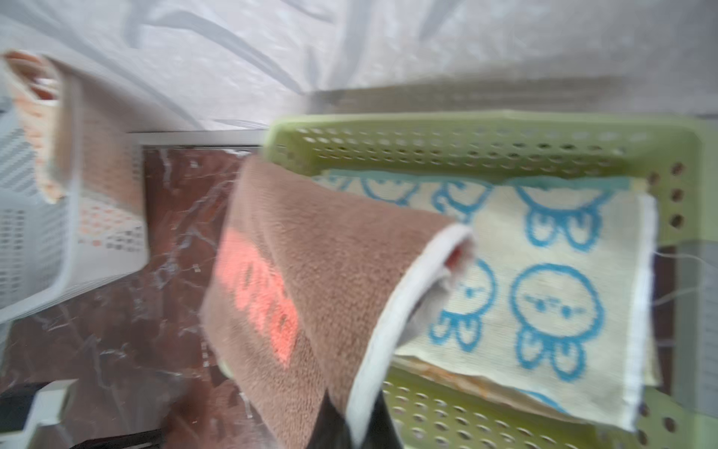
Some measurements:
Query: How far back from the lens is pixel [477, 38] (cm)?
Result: about 18.9 cm
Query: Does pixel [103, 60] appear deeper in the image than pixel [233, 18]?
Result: yes
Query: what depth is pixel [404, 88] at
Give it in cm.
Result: about 24.7 cm
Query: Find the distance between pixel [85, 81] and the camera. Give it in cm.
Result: about 32.2 cm
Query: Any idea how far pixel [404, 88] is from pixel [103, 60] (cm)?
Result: about 33.6 cm
